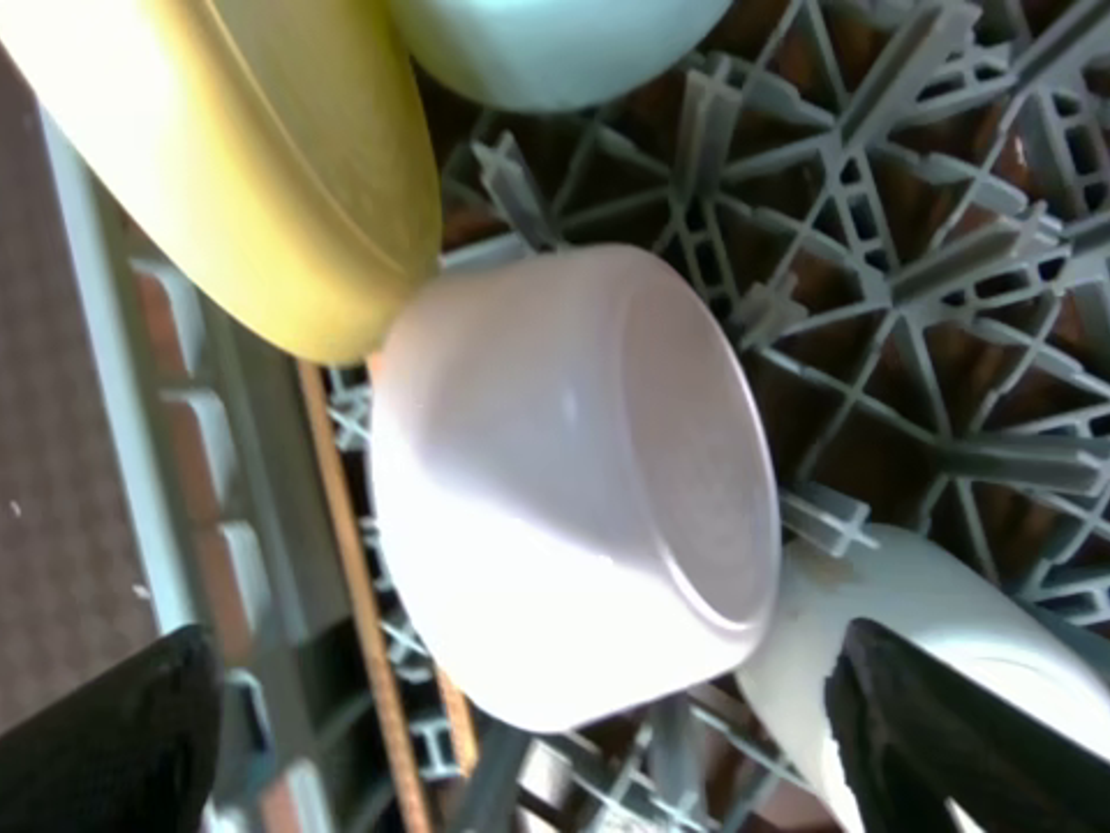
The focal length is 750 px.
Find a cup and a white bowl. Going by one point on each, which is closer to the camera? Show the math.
Cup: at (903, 586), depth ≈ 16.9 cm
White bowl: at (574, 489), depth ≈ 13.6 cm
Comparison: 13.6 < 16.9
Closer: white bowl
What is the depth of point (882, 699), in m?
0.08
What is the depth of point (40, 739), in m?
0.07
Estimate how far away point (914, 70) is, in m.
0.19
